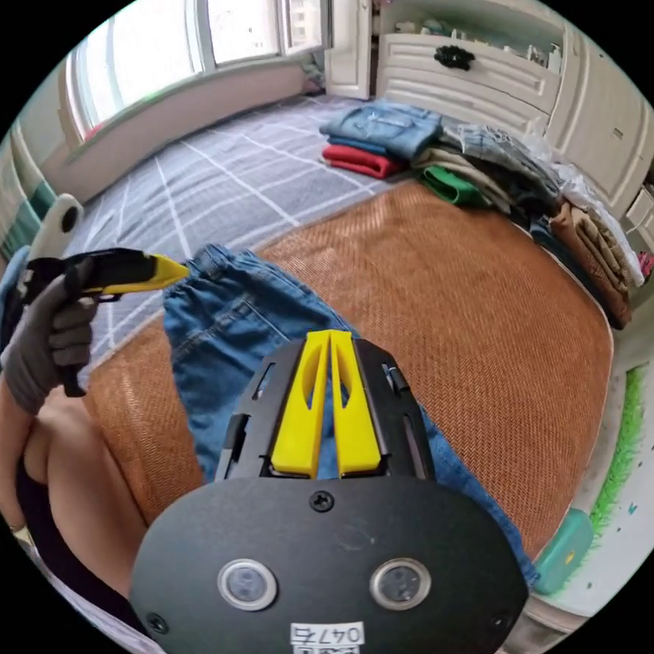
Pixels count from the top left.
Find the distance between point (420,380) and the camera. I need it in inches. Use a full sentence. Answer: The camera is separated from point (420,380) by 9.4 inches.
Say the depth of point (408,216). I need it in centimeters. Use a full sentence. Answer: Relative to the camera, point (408,216) sits at a depth of 39.3 centimeters.
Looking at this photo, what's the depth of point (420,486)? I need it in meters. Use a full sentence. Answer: In camera coordinates, point (420,486) has a depth of 0.044 meters.
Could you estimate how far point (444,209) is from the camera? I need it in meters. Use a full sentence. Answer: The camera sees point (444,209) at a depth of 0.399 meters.
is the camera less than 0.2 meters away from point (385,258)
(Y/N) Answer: N
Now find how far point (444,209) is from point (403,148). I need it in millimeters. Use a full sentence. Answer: In the real scene, point (403,148) and point (444,209) are separated by 193 millimeters, point to point.
